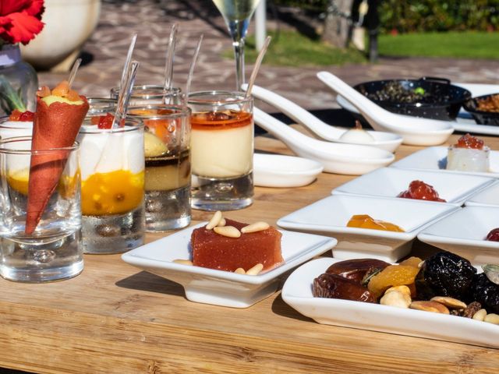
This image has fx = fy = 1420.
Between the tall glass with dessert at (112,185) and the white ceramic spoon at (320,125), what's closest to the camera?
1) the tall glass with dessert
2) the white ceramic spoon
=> 1
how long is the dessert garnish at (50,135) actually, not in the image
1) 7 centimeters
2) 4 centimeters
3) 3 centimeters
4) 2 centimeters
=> 1
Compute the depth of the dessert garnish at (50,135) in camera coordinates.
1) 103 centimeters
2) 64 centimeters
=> 2
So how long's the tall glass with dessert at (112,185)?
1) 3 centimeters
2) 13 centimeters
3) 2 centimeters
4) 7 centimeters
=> 4
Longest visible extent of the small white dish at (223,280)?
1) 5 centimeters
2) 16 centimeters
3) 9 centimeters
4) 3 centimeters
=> 3
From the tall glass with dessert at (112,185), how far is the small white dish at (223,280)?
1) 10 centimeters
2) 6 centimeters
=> 1
